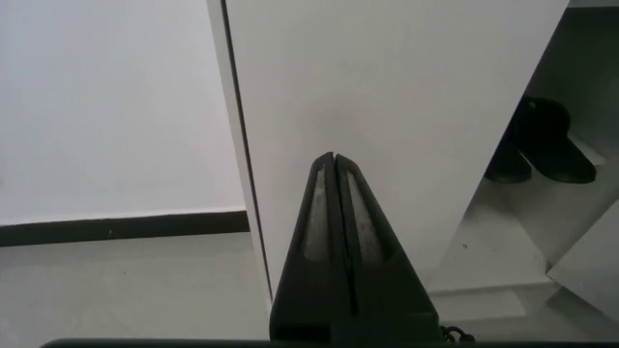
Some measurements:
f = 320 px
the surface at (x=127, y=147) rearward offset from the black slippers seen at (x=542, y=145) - 15.4 centimeters
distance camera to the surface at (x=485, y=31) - 20.5 centimeters
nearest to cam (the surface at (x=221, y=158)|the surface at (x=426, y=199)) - The surface at (x=426, y=199)
